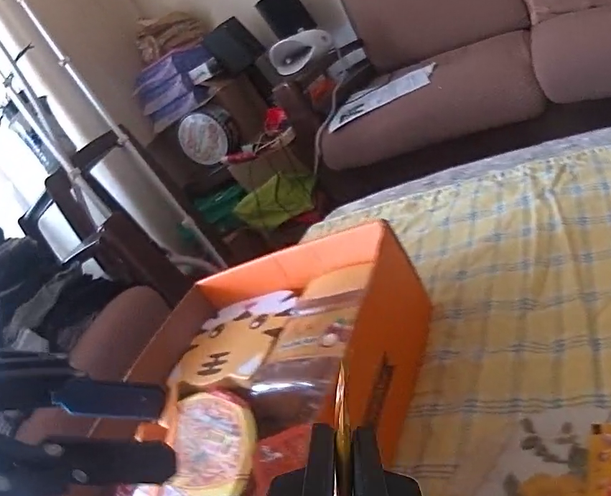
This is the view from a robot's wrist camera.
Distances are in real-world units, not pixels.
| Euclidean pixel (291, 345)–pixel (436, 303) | 129 millimeters. |
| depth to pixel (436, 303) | 354 millimeters. |
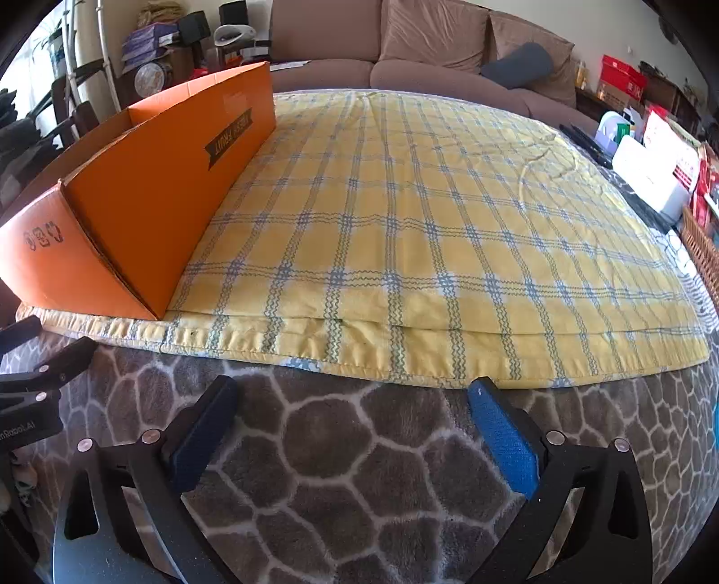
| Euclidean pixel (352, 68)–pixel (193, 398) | 1090 millimeters. |
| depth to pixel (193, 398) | 105 millimeters. |
